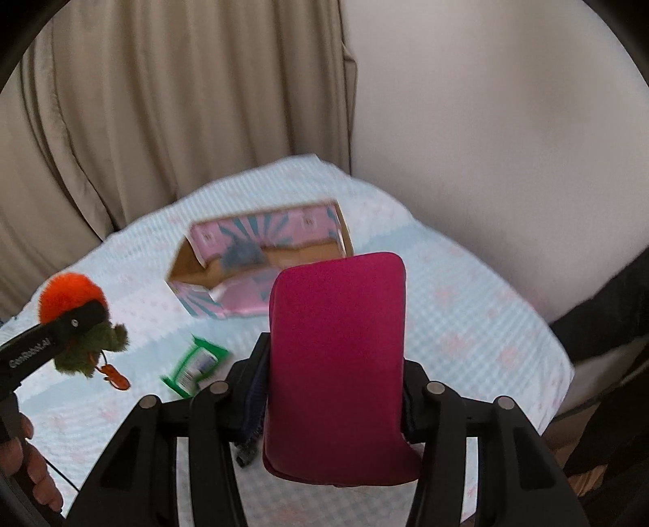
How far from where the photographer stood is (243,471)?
23.9 centimetres

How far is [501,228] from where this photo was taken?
505 mm

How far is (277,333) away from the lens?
0.10 meters

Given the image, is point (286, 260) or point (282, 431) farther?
point (286, 260)

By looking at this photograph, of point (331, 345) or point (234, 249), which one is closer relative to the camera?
point (331, 345)

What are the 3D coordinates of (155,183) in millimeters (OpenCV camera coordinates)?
(-623, -348, 723)

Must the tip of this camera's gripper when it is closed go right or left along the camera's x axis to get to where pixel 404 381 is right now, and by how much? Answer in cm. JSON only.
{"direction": "right", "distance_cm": 2.9}

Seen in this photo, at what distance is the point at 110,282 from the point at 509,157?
106.3cm

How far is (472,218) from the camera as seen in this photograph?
583 millimetres

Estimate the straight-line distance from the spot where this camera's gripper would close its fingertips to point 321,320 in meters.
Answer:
0.04

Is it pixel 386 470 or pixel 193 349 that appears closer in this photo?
pixel 386 470

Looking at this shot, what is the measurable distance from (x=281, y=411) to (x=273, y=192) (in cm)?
70.2

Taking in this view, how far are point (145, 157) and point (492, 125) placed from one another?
1045 mm

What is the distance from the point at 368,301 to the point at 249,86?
0.93m

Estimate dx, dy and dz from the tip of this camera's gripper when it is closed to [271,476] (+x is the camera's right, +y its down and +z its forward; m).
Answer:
(-0.067, 0.215, 0.107)

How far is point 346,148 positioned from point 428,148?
0.42m

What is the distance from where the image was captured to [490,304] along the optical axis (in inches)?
15.35

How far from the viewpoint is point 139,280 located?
0.51m

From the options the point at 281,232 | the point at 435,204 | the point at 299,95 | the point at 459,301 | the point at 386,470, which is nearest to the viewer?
the point at 386,470

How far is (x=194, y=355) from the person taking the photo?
331 millimetres

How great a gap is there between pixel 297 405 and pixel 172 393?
36.3 centimetres

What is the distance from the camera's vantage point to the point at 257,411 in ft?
0.24

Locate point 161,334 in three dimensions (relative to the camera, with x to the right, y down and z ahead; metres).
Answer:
(-0.316, 0.111, 0.402)

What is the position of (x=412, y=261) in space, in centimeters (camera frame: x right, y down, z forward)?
(17.9, -3.2, 47.9)

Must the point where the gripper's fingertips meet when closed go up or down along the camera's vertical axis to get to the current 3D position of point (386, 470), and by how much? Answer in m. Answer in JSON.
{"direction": "down", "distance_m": 0.031}

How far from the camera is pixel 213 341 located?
15.46 inches

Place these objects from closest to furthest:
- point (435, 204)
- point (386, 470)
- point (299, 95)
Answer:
point (386, 470) → point (435, 204) → point (299, 95)
